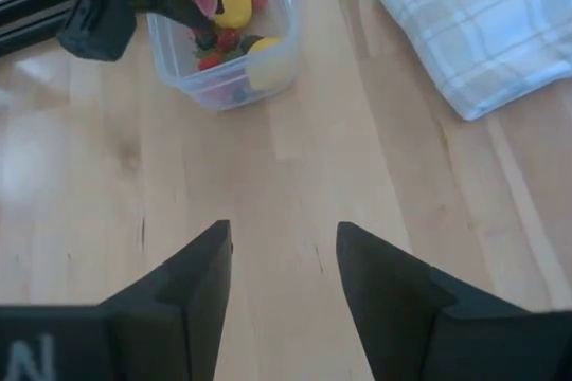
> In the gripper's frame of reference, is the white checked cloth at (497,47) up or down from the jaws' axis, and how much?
The TCP, moving up or down in the gripper's own frame to center on the white checked cloth at (497,47), needs to go 66 millimeters up.
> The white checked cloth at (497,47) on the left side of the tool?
no
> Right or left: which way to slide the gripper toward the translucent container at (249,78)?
Easy: left.
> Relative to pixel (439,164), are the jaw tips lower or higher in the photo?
In the photo, the jaw tips appear lower than pixel (439,164).
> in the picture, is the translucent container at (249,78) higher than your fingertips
Yes.
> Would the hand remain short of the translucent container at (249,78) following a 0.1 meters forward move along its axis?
yes
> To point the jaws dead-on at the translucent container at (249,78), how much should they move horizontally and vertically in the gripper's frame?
It's 13 millimeters to the left and 40 millimeters up.
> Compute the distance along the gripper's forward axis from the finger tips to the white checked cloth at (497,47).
189 millimeters.
